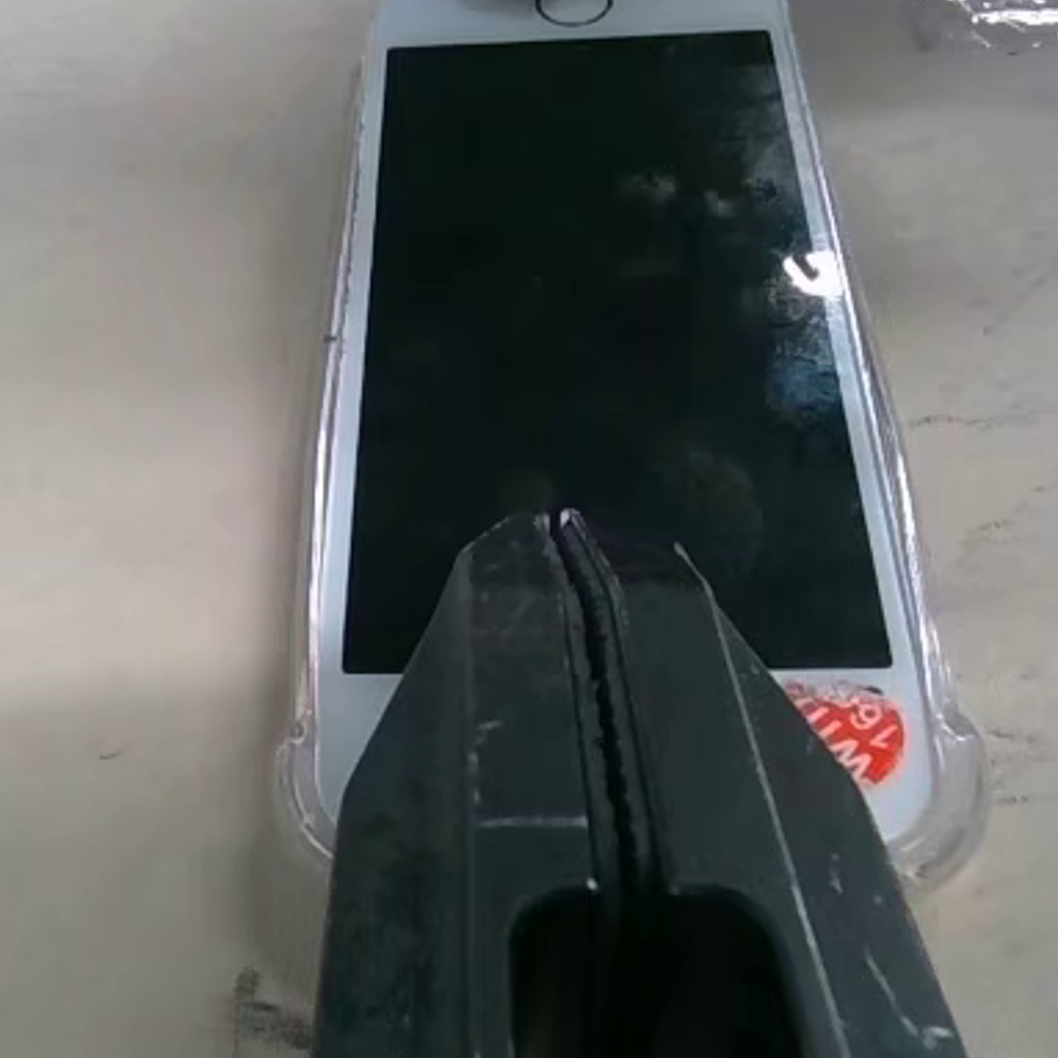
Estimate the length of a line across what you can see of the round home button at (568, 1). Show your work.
Actual size ~ 1.0 cm
Endpoints: (537, 1), (611, 1)
Size in the image = 611 - 537 = 74 px
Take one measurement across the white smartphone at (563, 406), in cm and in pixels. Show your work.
Actual size ~ 6.2 cm
Endpoints: (323, 394), (891, 423)
Size in the image = sqrt((891 - 323)**2 + (423 - 394)**2) = 569 px
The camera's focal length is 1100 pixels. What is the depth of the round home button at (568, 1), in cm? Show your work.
Depth = focal length * actual size / size in the image = 1100 * 1.0 / 74 = 14.9 cm
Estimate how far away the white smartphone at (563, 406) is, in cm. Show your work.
Depth = focal length * actual size / size in the image = 1100 * 6.2 / 569 = 12.0 cm
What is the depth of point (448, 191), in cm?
13.6
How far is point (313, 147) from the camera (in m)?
0.15
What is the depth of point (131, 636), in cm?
11.4
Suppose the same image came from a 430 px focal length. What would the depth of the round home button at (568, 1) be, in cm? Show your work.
Depth = focal length * actual size / size in the image = 430 * 1.0 / 74 = 5.8 cm
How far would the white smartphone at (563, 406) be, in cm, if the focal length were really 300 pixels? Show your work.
Depth = focal length * actual size / size in the image = 300 * 6.2 / 569 = 3.3 cm
